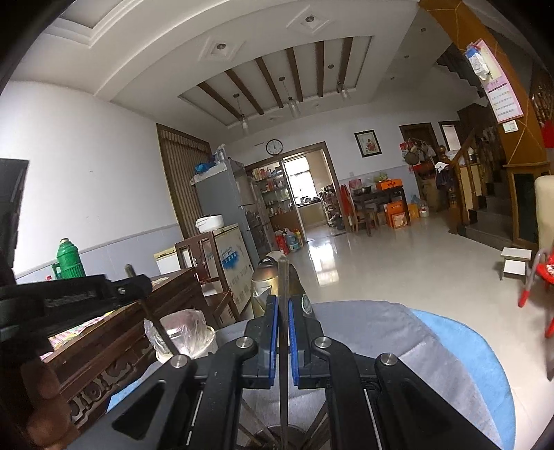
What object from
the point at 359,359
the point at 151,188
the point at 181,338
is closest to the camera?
the point at 359,359

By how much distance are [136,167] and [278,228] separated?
3173 millimetres

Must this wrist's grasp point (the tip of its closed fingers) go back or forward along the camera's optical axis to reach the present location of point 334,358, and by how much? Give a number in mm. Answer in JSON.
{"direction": "back", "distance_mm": 61}

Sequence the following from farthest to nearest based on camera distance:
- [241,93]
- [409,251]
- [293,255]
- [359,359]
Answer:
[293,255], [241,93], [409,251], [359,359]

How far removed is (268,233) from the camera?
12.587 ft

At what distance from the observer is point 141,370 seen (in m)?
0.49

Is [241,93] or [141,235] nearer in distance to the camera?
[141,235]

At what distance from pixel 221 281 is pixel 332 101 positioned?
4.01 metres

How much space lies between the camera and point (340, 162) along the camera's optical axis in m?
4.20

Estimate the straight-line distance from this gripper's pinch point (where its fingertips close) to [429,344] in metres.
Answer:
0.40

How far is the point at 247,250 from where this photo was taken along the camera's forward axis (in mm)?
2879

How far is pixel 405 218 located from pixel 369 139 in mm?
1901

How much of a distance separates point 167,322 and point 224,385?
0.52 metres

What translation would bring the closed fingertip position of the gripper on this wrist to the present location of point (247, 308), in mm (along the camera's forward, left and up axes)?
(2144, 370, -669)

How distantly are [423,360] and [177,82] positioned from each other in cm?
291.3

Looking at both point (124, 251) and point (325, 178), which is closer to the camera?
point (124, 251)

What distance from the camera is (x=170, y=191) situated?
7.822 feet

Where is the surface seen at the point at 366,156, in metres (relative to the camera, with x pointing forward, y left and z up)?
(4.052, -1.848, 1.888)

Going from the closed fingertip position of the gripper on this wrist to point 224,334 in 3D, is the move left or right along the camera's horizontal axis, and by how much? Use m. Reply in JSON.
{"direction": "left", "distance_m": 0.189}

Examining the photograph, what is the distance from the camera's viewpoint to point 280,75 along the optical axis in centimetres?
239.1

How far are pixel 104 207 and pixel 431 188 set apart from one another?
536.9cm

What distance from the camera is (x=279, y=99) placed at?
10.050ft

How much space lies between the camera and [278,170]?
4588 millimetres

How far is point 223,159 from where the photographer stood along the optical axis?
9.265ft

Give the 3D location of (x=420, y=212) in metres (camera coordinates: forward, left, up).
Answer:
(3.639, -2.871, 0.653)

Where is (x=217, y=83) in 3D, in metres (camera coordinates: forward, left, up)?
(2.150, 0.838, 2.156)
